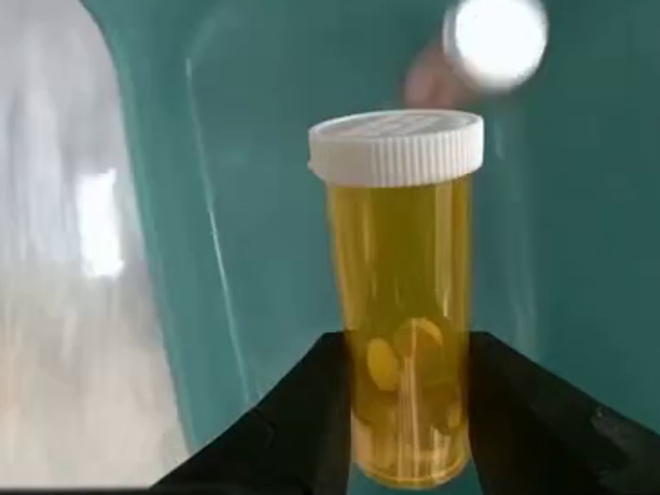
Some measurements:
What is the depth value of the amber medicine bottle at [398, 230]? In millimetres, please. It's 84 millimetres away.
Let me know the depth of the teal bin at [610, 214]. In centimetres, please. I'd say 16.6 centimetres.
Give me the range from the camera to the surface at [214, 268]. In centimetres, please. Somewhere near 20.0 centimetres.
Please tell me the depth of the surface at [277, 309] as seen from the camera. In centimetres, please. Its depth is about 20.2 centimetres.
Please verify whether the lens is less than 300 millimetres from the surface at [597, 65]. yes
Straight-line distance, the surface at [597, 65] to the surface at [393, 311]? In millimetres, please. I get 114 millimetres.
